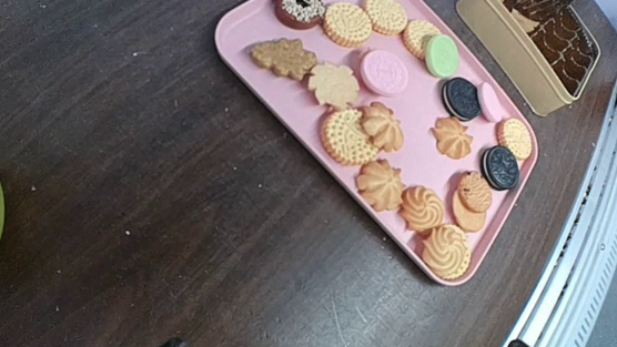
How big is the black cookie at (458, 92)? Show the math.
Actual size ≈ 4.5 cm
Endpoints: (453, 77), (468, 120)
Apparent size = √((468 - 453)² + (120 - 77)²) = 46 px
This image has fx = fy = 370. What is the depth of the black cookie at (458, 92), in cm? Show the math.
Depth = focal length × actual size / apparent size = 370 × 4.5 / 46 = 36.2 cm
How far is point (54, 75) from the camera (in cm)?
22.6
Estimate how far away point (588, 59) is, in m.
0.43
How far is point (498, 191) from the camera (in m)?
0.35
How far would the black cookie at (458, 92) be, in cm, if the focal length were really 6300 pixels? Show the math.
Depth = focal length × actual size / apparent size = 6300 × 4.5 / 46 = 616.3 cm
